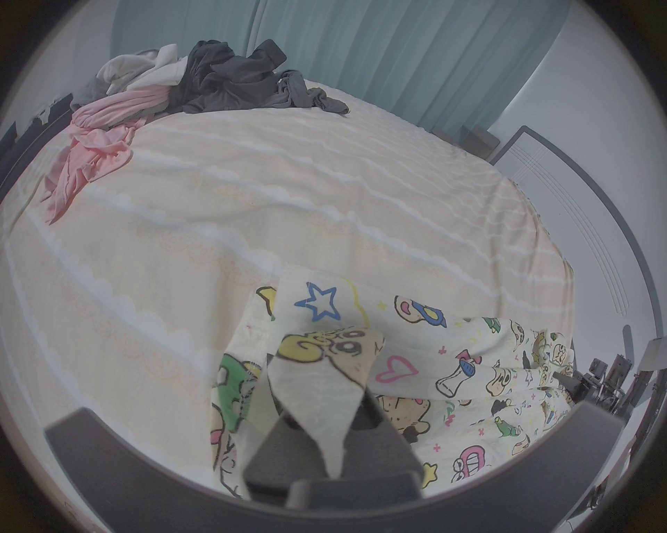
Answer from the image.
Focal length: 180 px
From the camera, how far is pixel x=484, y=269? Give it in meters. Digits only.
0.232

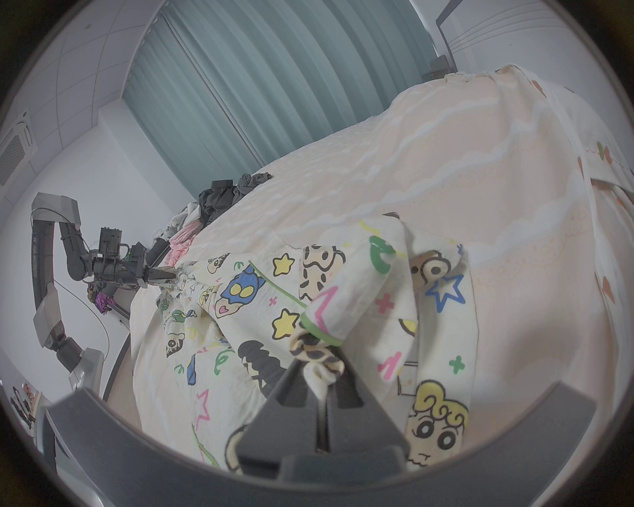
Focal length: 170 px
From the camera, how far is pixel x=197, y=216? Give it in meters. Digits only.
0.712

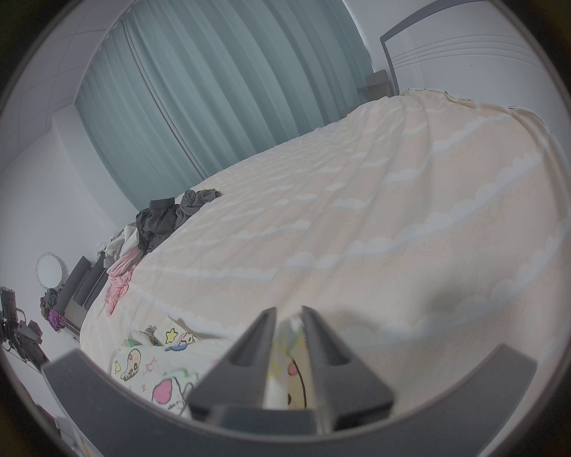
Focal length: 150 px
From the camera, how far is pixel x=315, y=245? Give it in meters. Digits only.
0.170

